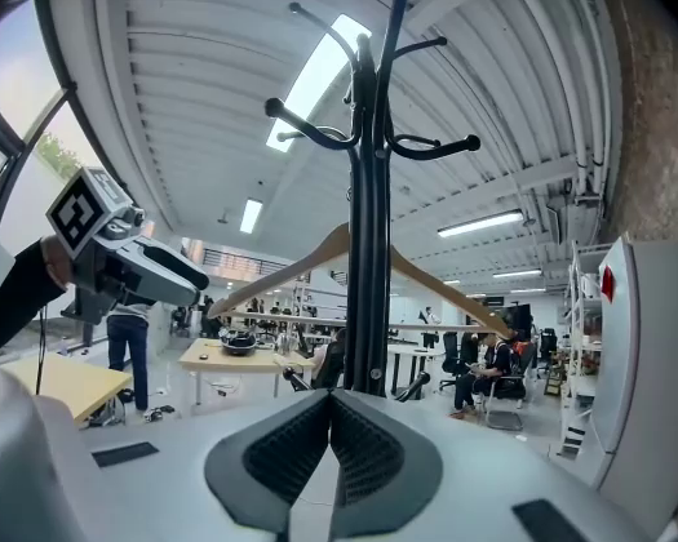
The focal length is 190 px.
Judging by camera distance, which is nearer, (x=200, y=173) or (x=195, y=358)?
(x=195, y=358)

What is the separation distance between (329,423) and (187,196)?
409.8 cm

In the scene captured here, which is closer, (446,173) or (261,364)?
(261,364)

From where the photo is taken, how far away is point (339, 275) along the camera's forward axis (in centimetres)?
453.6

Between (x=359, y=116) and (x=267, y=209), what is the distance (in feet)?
10.775

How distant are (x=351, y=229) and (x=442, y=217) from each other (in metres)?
3.276

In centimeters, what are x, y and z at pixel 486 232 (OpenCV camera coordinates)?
(287.5, -79.7, 331.7)

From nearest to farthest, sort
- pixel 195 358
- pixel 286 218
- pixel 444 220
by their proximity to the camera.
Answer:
pixel 195 358 → pixel 444 220 → pixel 286 218

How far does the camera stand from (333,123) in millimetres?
1553

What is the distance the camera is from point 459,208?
2528 millimetres

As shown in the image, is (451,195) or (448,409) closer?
(448,409)

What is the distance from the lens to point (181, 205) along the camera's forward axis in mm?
3099

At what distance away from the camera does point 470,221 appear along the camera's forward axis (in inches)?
95.74

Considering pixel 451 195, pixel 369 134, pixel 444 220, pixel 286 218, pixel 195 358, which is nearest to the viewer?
pixel 369 134

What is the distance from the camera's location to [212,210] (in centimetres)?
333.5

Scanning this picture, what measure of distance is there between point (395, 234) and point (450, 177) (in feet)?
5.050

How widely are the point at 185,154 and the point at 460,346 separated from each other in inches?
205.03

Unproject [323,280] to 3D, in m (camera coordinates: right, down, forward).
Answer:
(-0.351, 0.218, 4.394)

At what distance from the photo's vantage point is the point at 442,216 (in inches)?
110.84

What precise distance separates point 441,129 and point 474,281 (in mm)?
4637

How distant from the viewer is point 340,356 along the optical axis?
1754 millimetres

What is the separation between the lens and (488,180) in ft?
6.935

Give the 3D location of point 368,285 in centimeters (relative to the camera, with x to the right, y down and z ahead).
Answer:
(3.1, 1.5, 20.3)
